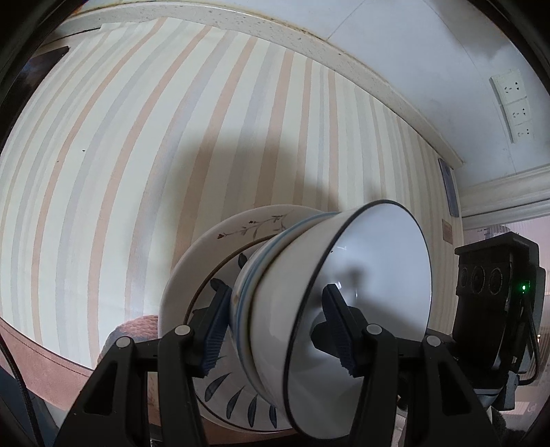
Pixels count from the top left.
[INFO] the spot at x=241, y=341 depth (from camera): 9 centimetres
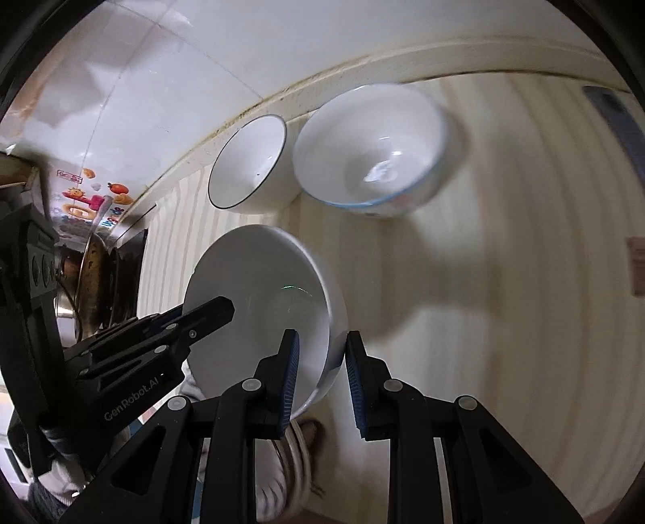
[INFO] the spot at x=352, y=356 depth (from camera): 10 centimetres
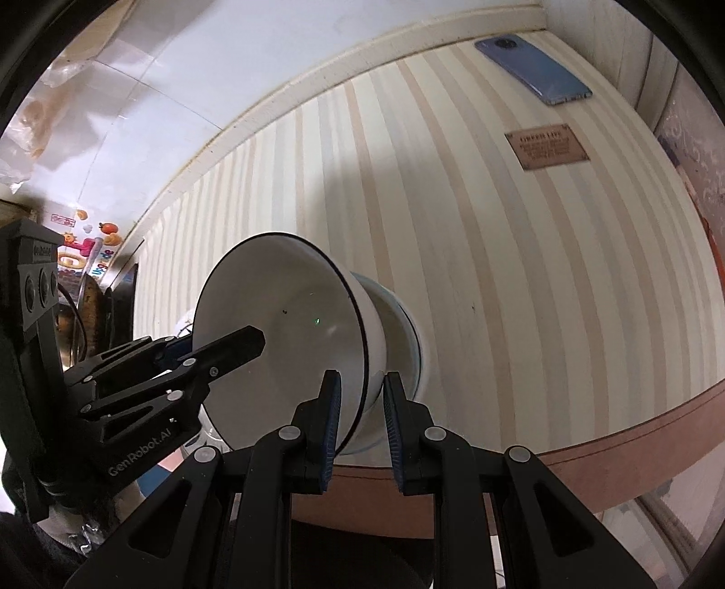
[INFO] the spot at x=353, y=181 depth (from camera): 26 centimetres
